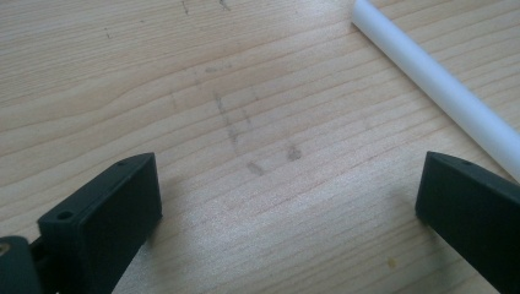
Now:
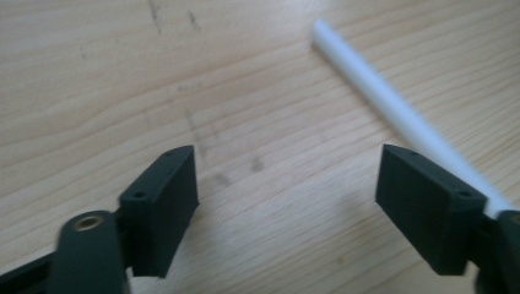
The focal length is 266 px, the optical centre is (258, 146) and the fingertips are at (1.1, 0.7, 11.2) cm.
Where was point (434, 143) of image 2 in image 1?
[500, 134]
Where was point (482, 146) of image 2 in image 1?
out of view
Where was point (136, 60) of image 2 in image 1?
[162, 40]
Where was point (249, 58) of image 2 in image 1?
[283, 38]
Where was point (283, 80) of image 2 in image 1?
[321, 62]
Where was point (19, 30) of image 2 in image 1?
[45, 9]
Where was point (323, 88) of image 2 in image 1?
[366, 71]
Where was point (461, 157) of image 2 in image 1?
out of view
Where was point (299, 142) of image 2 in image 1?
[341, 129]
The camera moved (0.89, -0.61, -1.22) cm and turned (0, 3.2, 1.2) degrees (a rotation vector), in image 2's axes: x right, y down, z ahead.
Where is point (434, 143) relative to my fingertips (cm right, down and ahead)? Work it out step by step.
Match in image 1: (500, 134)
Lens distortion: small
Corrected for the turn = (500, 134) rotated by (0, -3.2, -1.2) degrees = (474, 130)
Disparity in x = 474 - 434 = 40 px
Pixels from centre = 474 - 258 = 216 px
Depth = (focal length * move right - pixels from centre * move ahead) / disparity = (266 * 0.89 - 216 * (-1.22)) / 40 = (236.74 - (-263.52)) / 40 = 500.26 / 40 = 12.5 cm
Right of the camera = (x - centre x) * depth / focal length = (434 - 258) * 12.5 / 266 = 8.3 cm
Down from the camera = (y - centre y) * depth / focal length = (143 - 146) * 12.5 / 266 = -0.1 cm
Offset = (right, down, depth) - fingertips = (8.3, -0.1, 12.5) - (1.1, 0.7, 11.2) = (7.2, -0.8, 1.3) cm
Would the fingertips close on that exact spot? no
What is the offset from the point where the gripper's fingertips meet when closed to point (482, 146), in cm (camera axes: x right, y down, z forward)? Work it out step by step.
Match in image 1: out of view, so can't triangulate
Estimated depth ~ 13.0 cm
Right of the camera ~ 11.1 cm
Down from the camera ~ 0.0 cm
Offset = (right, down, depth) - fingertips = (11.1, 0.0, 13.0) - (1.1, 0.7, 11.2) = (10.0, -0.7, 1.8) cm
Would the fingertips close on that exact spot? no
